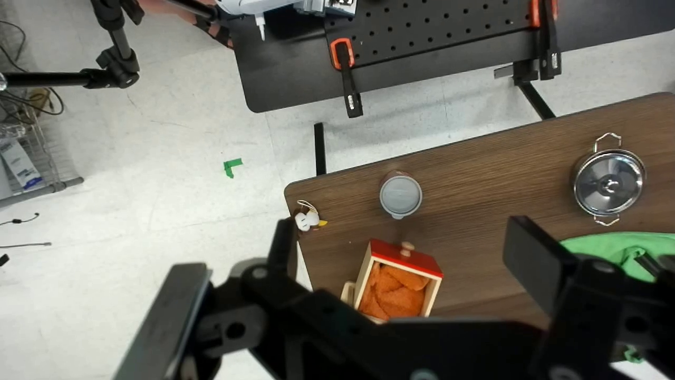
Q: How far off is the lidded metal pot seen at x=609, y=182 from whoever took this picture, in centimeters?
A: about 60.2 centimeters
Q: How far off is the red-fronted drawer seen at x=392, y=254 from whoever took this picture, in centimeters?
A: about 63.1 centimeters
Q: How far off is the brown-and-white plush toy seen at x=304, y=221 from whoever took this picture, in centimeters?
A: about 67.0 centimeters
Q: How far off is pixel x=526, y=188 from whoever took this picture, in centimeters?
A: about 64.3 centimeters
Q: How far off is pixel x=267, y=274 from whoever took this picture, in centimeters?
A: about 11.2 centimeters
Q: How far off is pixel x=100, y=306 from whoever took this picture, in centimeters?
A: about 169.9 centimeters
